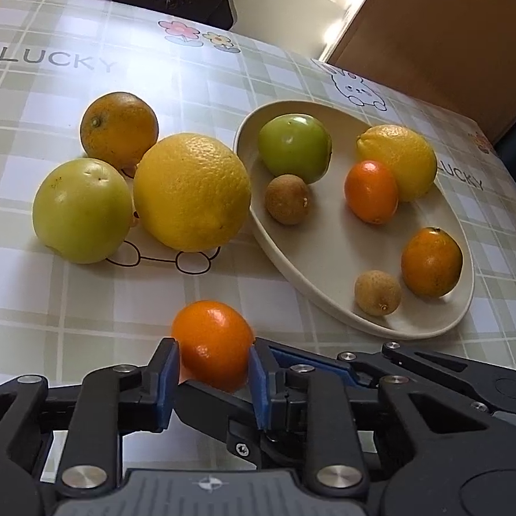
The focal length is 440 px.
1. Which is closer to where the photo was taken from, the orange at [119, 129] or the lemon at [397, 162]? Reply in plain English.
The orange is nearer the lens.
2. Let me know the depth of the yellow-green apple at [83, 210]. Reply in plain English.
That's 0.165 m.
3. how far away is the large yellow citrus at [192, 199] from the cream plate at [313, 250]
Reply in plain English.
About 0.094 m.
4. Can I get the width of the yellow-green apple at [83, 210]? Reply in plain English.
Somewhere near 0.042 m.
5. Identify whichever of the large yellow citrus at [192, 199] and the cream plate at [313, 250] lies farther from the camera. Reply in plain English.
Farther: the cream plate
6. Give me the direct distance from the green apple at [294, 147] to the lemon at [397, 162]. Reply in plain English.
About 0.083 m, straight-line.
